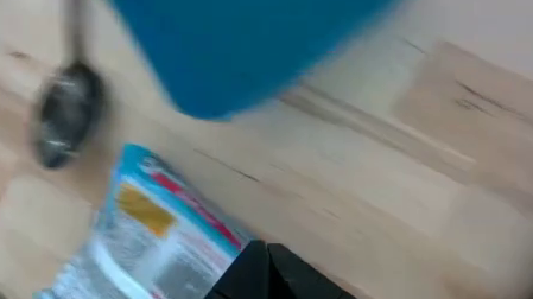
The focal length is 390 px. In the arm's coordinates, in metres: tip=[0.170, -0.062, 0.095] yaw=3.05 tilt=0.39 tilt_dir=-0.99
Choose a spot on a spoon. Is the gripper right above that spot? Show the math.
Spoon: pixel (74, 96)
Spot straight below the gripper: (299, 215)
Offset right in the image ≈ -0.126 m
Offset up in the image ≈ 0.068 m
Image right, in the arm's axes = (cos(yaw), sin(yaw)) = (cos(3.05), sin(3.05)) = (-0.996, 0.091)
Image up, in the arm's axes = (-sin(yaw), cos(yaw)) = (-0.091, -0.996)
Move = offset right × image right + offset up × image up = -0.126 × (-0.996, 0.091) + 0.068 × (-0.091, -0.996) = (0.119, -0.079) m
New position = tip + move = (0.170, -0.062) + (0.119, -0.079) = (0.289, -0.141) m
Length of the move = √(0.119² + (-0.079)²) = 0.143 m
Lined up (within 0.02 m)? 0.143 ≥ 0.02, so no
